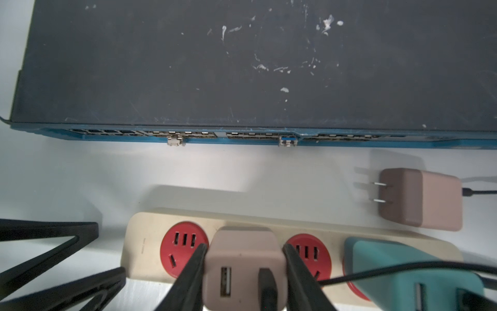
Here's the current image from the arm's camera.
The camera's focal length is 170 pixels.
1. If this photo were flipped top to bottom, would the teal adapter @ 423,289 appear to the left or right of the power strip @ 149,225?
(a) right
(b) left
a
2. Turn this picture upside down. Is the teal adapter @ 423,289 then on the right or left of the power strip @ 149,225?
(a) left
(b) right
a
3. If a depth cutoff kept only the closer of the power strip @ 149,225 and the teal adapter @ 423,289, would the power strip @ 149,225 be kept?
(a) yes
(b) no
b
